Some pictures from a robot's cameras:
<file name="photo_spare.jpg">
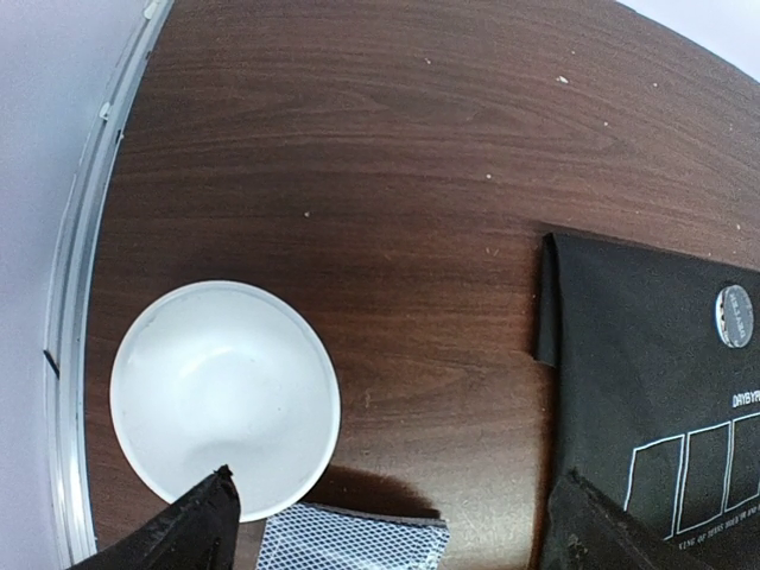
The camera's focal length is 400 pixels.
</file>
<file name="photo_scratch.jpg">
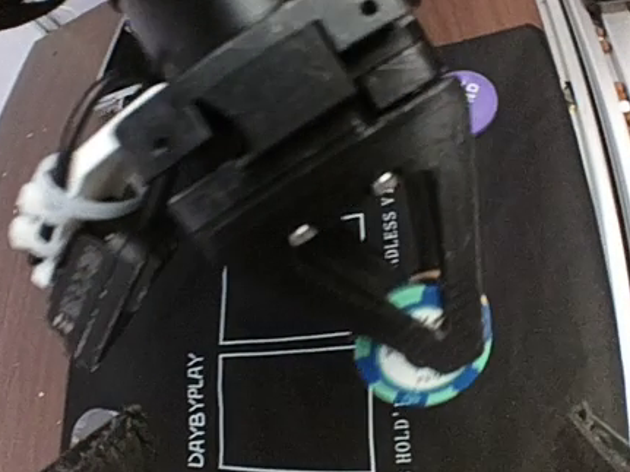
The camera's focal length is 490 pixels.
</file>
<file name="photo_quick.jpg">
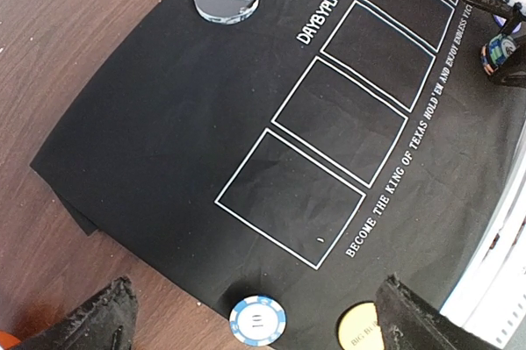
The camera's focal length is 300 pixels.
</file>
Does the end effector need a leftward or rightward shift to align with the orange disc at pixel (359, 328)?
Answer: Right
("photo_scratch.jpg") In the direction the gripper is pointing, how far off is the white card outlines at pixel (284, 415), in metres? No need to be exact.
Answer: 0.12 m
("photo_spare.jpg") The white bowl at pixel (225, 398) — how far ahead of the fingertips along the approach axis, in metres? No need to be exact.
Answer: 0.10 m
